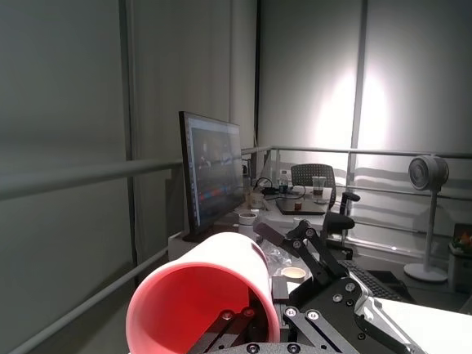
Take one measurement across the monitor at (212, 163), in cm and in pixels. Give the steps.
True size: about 35.9 cm
Edges: (208, 118), (217, 219)
Size in the image = sqrt((217 - 208)^2 + (219 - 118)^2) = 101 px
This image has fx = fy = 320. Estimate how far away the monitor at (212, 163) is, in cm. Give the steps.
Distance from the camera = focal length * true size / size in the image = 320 * 35.9 / 101 = 113.7 cm
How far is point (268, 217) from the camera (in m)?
1.438
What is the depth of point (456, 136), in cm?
252.6
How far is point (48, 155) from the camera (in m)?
0.884
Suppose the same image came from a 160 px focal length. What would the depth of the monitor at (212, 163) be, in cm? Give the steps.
Distance from the camera = focal length * true size / size in the image = 160 * 35.9 / 101 = 56.9 cm
